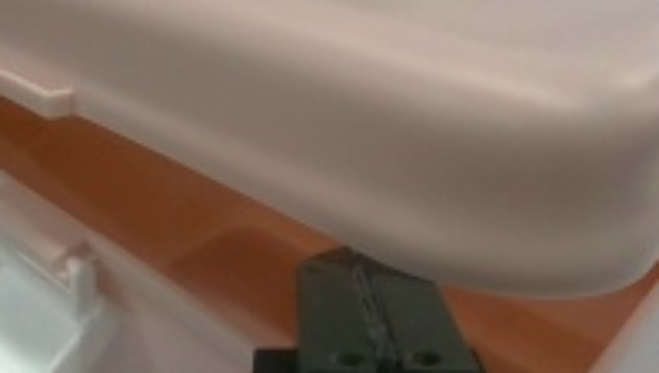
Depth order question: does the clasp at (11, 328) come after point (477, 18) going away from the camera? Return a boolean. True
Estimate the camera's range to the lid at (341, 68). Depth: 8.1 cm.
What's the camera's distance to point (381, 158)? Its depth is about 8.0 cm.
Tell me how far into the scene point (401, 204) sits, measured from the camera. Roughly 8.0 cm.
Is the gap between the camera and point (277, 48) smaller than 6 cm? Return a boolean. False
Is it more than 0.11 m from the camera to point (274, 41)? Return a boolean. False
